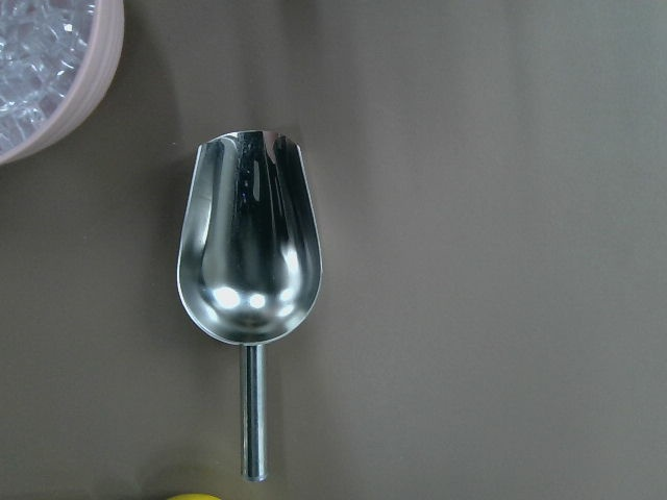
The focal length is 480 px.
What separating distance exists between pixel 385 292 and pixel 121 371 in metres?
0.216

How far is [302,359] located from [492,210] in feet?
0.595

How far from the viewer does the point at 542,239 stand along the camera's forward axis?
35.3cm

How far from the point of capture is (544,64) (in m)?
0.335

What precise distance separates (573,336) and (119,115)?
374mm

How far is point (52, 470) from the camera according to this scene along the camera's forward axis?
0.393m

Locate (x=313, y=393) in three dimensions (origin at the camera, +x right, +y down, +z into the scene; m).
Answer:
(-0.017, 0.113, 0.376)

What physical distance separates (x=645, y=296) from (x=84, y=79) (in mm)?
407

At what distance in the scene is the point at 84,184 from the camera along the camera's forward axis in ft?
1.170

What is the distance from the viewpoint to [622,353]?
365mm

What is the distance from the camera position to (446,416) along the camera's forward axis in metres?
0.376

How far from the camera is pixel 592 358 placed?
0.366 metres

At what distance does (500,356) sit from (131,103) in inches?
13.05

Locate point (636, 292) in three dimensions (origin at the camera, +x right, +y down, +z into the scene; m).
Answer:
(0.224, 0.032, 0.357)

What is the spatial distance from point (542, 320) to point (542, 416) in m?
0.077

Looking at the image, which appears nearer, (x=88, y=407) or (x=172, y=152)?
(x=172, y=152)

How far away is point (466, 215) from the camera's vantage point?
352mm

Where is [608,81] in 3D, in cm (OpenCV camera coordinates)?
(19.1, -11.7, 33.6)

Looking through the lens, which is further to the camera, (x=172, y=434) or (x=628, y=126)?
(x=172, y=434)

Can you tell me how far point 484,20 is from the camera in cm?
33.2
